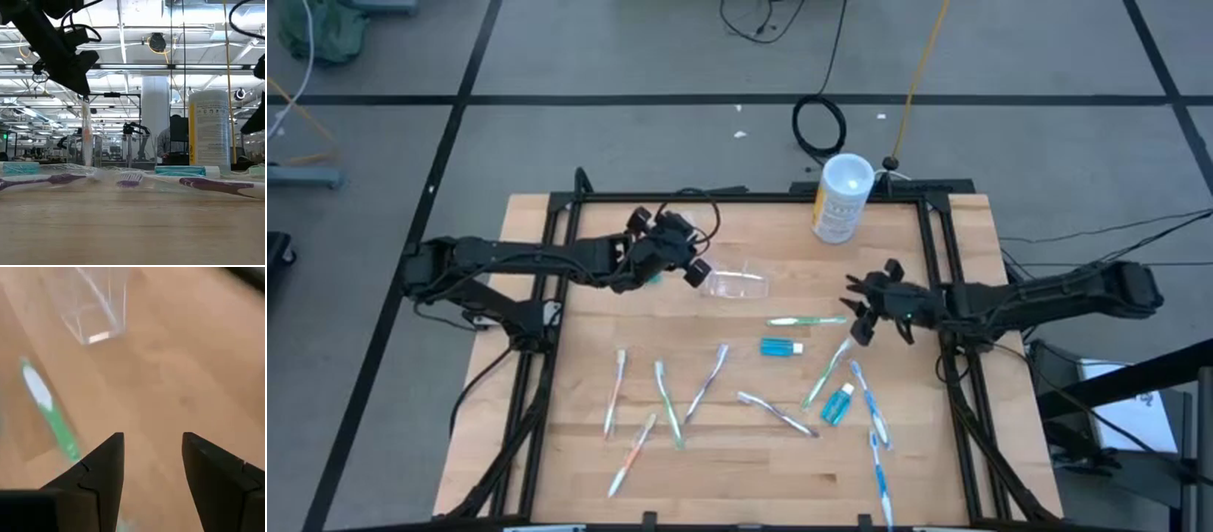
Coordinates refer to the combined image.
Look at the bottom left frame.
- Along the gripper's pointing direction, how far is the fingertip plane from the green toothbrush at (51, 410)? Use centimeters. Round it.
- 10 cm.
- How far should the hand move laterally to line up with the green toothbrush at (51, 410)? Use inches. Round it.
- Left: 3 in.
